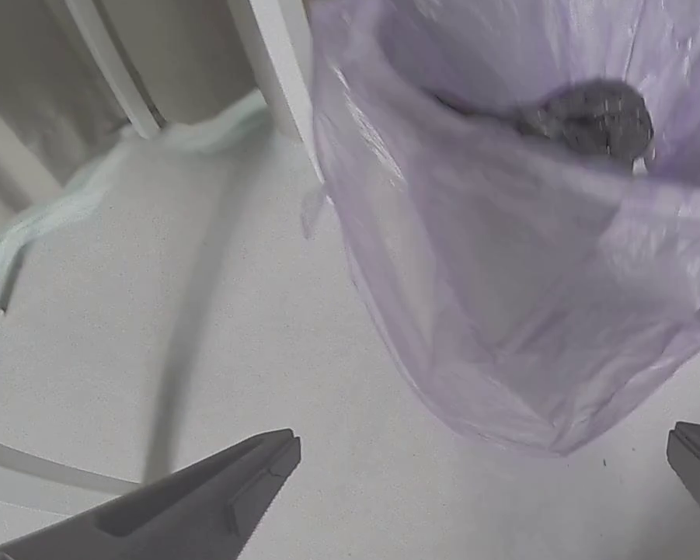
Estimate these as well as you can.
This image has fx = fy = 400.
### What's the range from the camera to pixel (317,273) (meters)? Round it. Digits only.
0.39

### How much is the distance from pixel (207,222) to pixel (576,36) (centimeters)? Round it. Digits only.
41

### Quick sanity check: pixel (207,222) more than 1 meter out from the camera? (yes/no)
no

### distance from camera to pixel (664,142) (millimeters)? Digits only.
206

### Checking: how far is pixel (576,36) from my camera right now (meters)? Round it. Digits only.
0.20

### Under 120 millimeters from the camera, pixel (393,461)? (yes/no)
no

